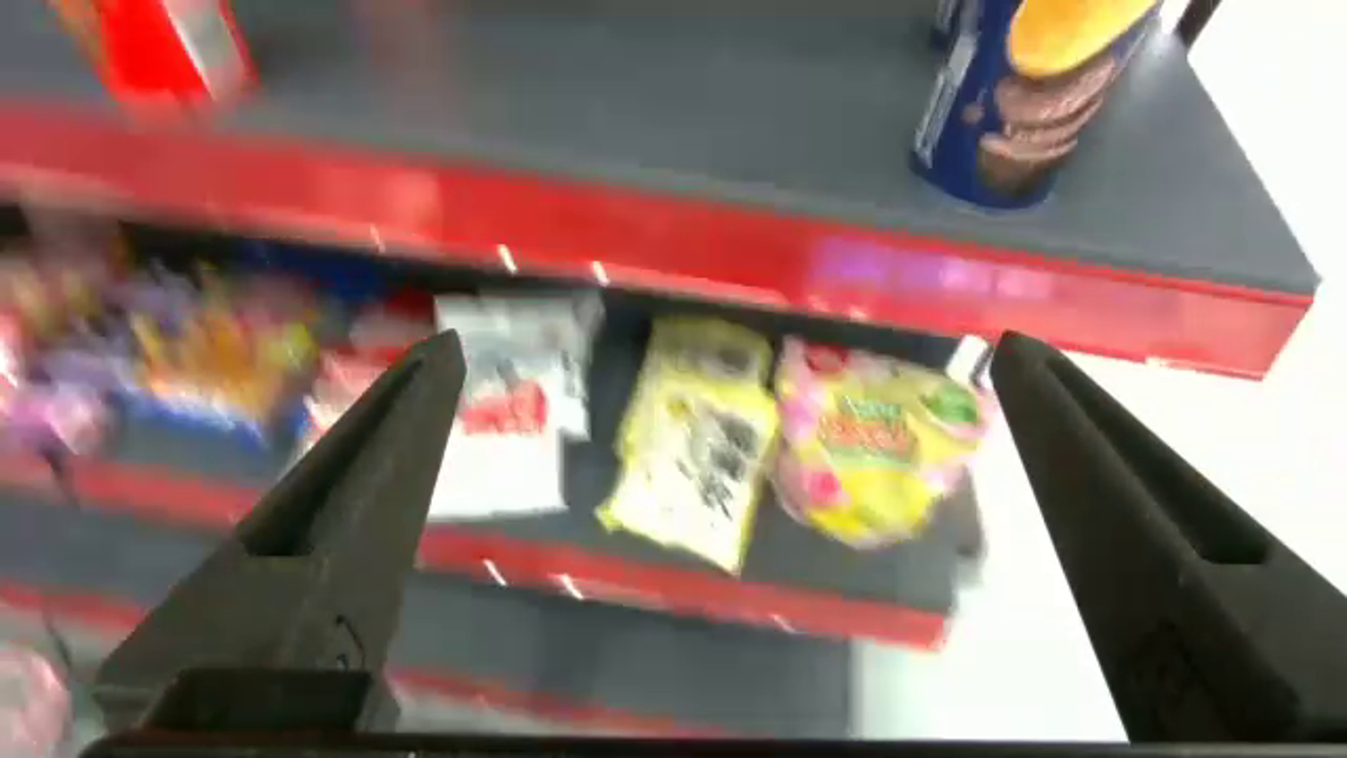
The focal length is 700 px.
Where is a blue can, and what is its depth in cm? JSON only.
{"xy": [1040, 51], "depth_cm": 24.7}
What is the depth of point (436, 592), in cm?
104.0
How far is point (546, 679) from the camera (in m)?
0.991
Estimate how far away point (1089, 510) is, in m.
0.098
